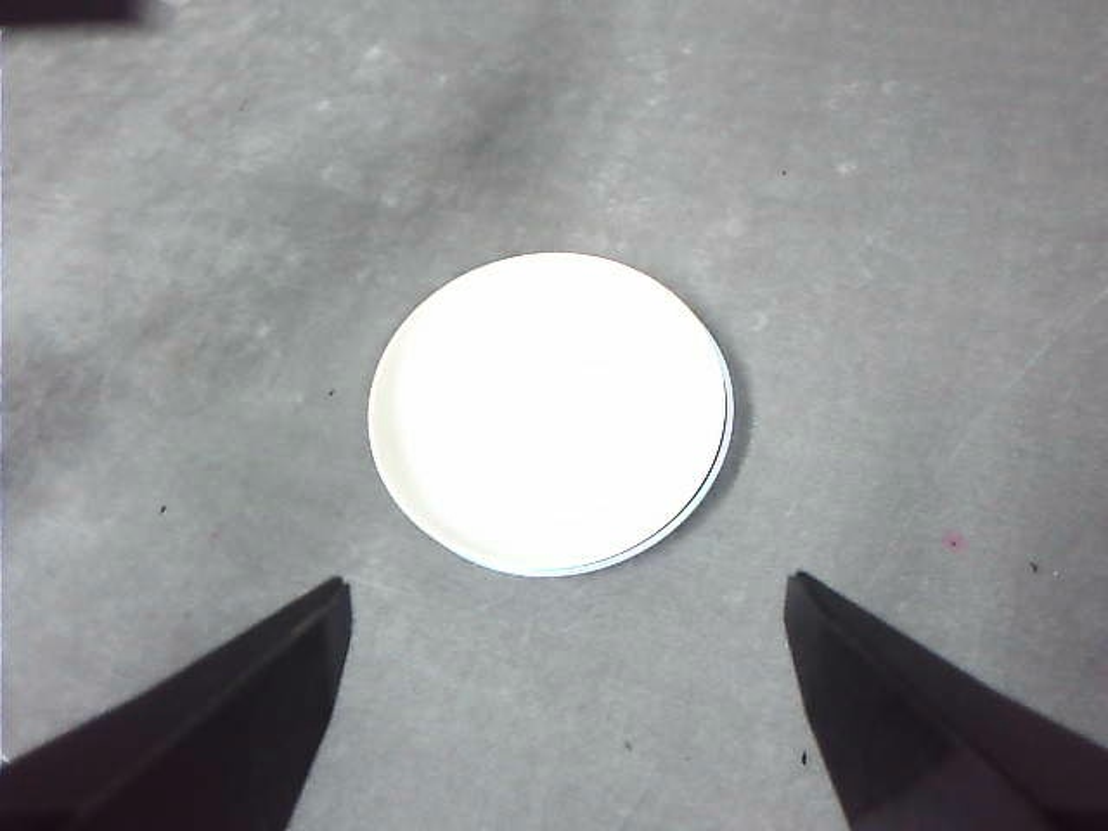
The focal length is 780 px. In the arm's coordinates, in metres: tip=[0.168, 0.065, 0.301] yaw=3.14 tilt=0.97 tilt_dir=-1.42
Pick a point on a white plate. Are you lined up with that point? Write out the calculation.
White plate: at (544, 411)
Going straight down, the gripper lands at: (697, 815)
Error right in the image ~ -0.072 m
Error up in the image ~ 0.215 m
Image right, in the arm's axes = (cos(yaw), sin(yaw)) = (cos(3.14), sin(3.14)) = (-1.000, 0.002)
Image up, in the arm's axes = (-sin(yaw), cos(yaw)) = (-0.002, -1.000)
Move = error right * image right + error up * image up = -0.072 * (-1.000, 0.002) + 0.215 * (-0.002, -1.000) = (0.072, -0.215) m
Goal = tip + move = (0.168, 0.065) + (0.072, -0.215) = (0.240, -0.150) m
Distance to move = sqrt(0.072**2 + (-0.215)**2) = 0.227 m
Lined up (within 0.02 m)? 0.227 >= 0.02, so no
